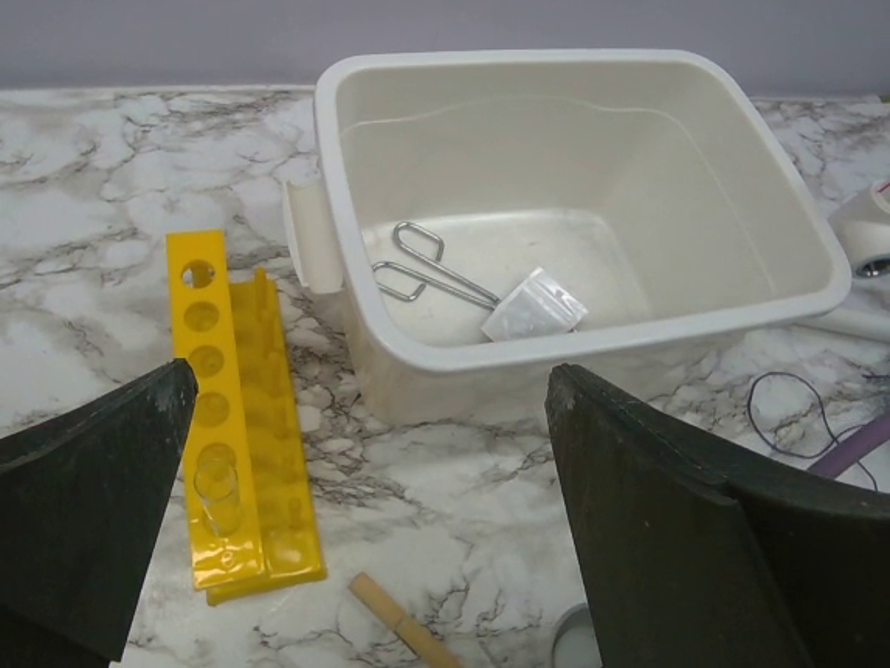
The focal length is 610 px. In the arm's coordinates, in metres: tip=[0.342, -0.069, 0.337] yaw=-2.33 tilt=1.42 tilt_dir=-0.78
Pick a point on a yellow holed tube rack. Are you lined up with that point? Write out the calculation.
Yellow holed tube rack: pixel (250, 512)
Going straight down, the gripper lands at: (308, 561)
Gap right in the picture ≈ -0.037 m
Gap up in the picture ≈ 0.014 m
Picture right, in the arm's axes = (cos(yaw), sin(yaw)) = (cos(-2.33), sin(-2.33)) = (-0.688, -0.725)
Picture up, in the arm's axes = (-sin(yaw), cos(yaw)) = (0.725, -0.688)
Move = gap right · picture right + gap up · picture up = -0.037 · (-0.688, -0.725) + 0.014 · (0.725, -0.688) = (0.036, 0.017) m
New position = tip + move = (0.342, -0.069) + (0.036, 0.017) = (0.378, -0.052) m
Length of the move = √(0.036² + 0.017²) = 0.040 m
Lined up (within 0.02 m)? 0.040 ≥ 0.02, so no
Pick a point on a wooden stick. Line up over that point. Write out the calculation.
Wooden stick: pixel (365, 586)
Going straight down, the gripper lands at: (308, 561)
Gap right in the picture ≈ 0.039 m
Gap up in the picture ≈ -0.014 m
Picture right, in the arm's axes = (cos(yaw), sin(yaw)) = (cos(-2.33), sin(-2.33)) = (-0.688, -0.725)
Picture up, in the arm's axes = (-sin(yaw), cos(yaw)) = (0.725, -0.688)
Move = gap right · picture right + gap up · picture up = 0.039 · (-0.688, -0.725) + (-0.014) · (0.725, -0.688) = (-0.037, -0.019) m
New position = tip + move = (0.342, -0.069) + (-0.037, -0.019) = (0.305, -0.088) m
Length of the move = √((-0.037)² + (-0.019)²) = 0.042 m
Already lined up (within 0.02 m)? 0.042 ≥ 0.02, so no
